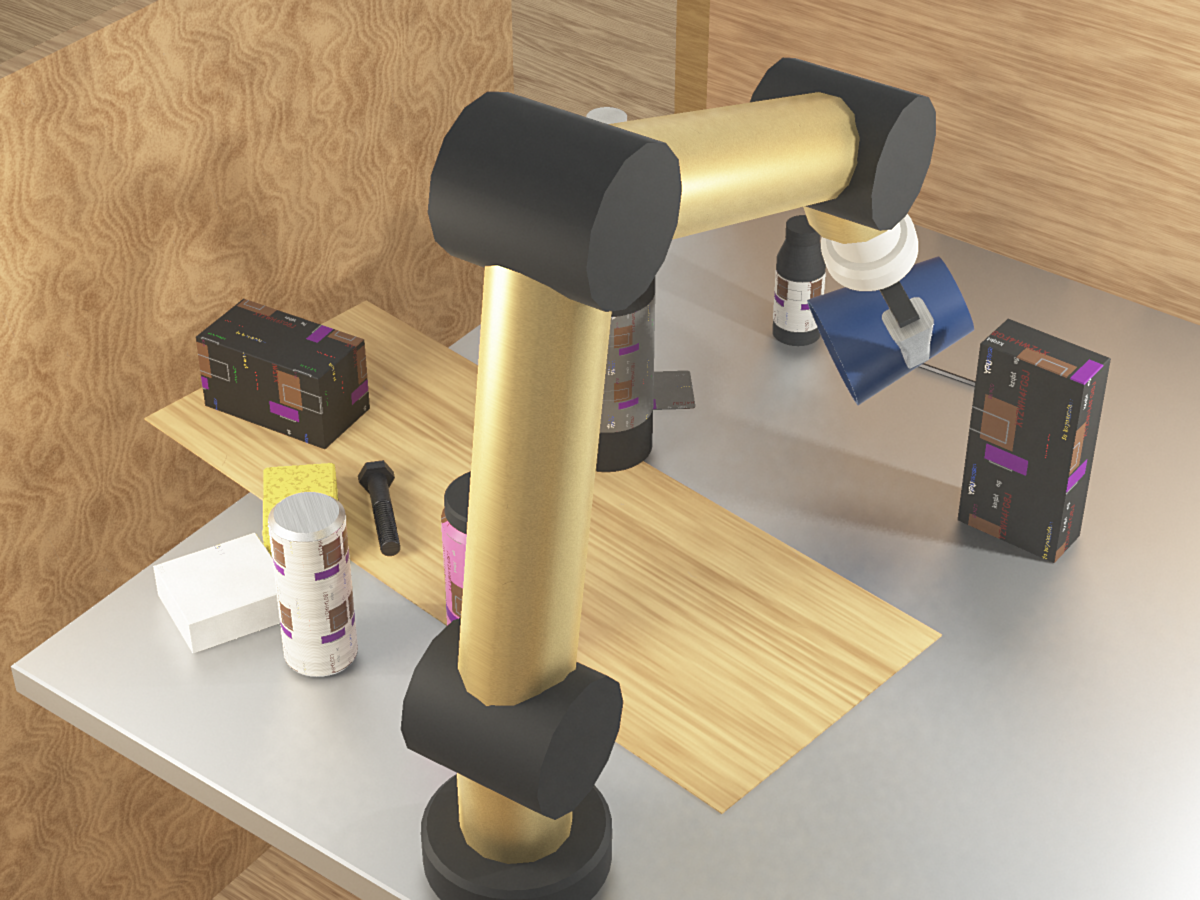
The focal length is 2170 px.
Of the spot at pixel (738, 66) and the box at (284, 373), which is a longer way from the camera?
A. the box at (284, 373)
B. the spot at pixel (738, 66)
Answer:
B
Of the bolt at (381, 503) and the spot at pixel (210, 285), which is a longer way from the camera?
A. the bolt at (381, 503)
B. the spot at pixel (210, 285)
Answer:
B
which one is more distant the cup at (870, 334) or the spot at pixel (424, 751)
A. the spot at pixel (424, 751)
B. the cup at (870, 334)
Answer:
B
